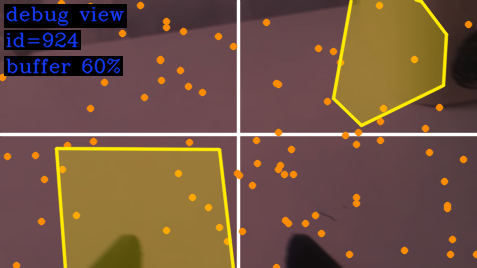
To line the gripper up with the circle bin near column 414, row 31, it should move 0.17 metres right and 0.05 metres up.
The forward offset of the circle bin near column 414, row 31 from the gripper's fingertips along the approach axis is 0.26 metres.
